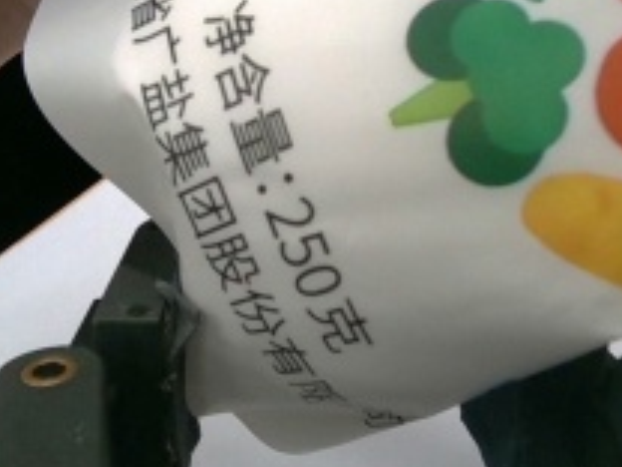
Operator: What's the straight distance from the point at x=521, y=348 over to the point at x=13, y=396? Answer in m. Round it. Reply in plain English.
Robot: As the crow flies, the point at x=521, y=348 to the point at x=13, y=396 is 0.05 m.
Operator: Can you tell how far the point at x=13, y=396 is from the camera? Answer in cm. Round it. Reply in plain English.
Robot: The point at x=13, y=396 appears at a camera distance of 7 cm.
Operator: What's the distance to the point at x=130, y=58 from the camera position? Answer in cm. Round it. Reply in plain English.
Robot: The estimated depth of the point at x=130, y=58 from the camera is 7 cm.
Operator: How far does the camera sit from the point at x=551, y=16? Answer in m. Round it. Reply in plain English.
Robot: The depth of the point at x=551, y=16 is 0.06 m.
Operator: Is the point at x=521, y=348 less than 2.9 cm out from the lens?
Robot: no
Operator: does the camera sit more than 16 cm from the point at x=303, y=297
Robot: no
